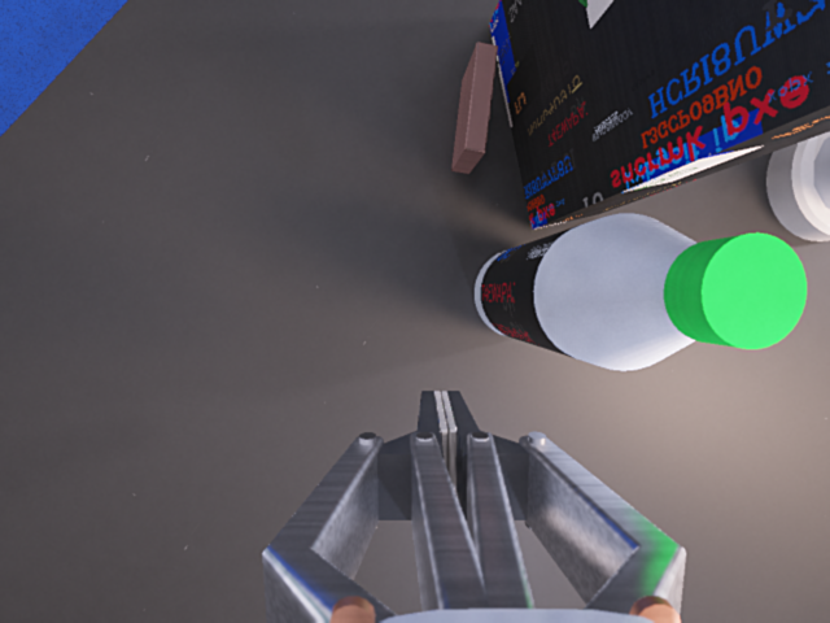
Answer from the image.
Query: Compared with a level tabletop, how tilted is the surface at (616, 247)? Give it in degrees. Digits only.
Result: 62
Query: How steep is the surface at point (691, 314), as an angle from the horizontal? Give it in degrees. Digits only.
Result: 90
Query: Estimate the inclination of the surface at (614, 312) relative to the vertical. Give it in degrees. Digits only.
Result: 28
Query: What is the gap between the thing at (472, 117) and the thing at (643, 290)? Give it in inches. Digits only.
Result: 2.2
